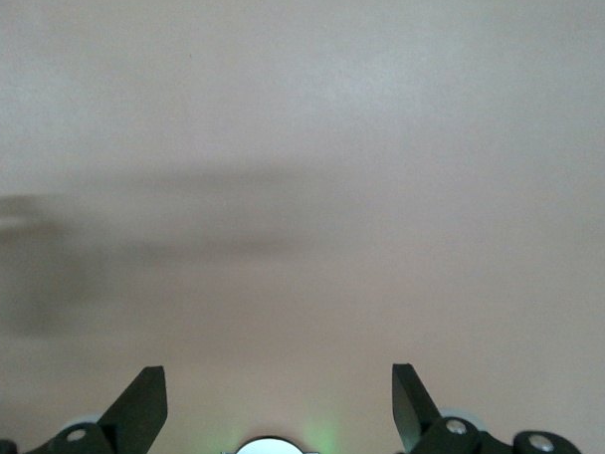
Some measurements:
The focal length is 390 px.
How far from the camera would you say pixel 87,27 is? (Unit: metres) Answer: roughly 0.538 m
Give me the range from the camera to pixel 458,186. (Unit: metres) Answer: roughly 0.596 m
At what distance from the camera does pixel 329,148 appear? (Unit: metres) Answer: roughly 0.581 m
